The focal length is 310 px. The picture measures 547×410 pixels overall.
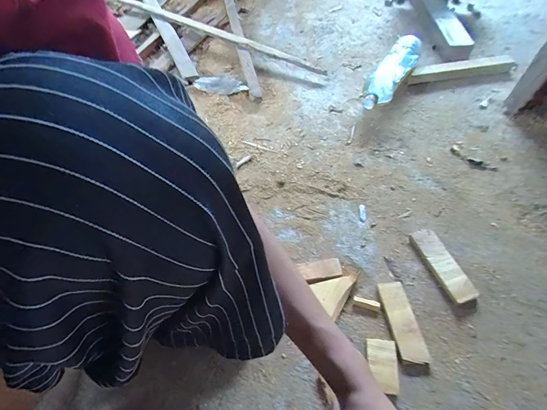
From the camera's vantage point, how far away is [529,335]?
492 mm

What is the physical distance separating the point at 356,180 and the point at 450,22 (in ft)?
2.353

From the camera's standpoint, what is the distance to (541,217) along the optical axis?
624mm

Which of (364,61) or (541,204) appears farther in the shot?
(364,61)

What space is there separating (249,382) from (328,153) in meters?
0.503

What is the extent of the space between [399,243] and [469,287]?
12.9cm

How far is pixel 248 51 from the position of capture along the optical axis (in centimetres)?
99.6

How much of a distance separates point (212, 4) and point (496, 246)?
1.329 metres

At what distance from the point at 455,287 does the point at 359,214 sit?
0.205m

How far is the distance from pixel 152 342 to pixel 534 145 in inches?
35.34

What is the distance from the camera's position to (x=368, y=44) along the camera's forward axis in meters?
1.015

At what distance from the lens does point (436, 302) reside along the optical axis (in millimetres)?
522

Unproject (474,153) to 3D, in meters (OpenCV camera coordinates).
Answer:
(0.461, -0.118, 0.722)

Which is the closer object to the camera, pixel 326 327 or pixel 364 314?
pixel 326 327

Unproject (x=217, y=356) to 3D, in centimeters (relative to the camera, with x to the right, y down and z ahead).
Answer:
(-8.7, 23.2, 48.4)

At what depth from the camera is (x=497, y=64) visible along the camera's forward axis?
0.887 metres

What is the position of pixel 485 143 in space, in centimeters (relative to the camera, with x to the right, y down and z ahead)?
(49.6, -14.4, 73.7)

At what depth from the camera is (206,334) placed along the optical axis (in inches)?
11.08

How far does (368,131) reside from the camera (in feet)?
2.552

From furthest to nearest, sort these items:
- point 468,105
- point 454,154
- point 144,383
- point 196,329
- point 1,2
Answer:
point 468,105 > point 454,154 > point 144,383 > point 196,329 > point 1,2

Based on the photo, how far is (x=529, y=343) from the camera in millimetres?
485

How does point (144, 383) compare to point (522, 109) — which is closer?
point (144, 383)

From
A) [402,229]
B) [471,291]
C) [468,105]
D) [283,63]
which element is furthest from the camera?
[283,63]
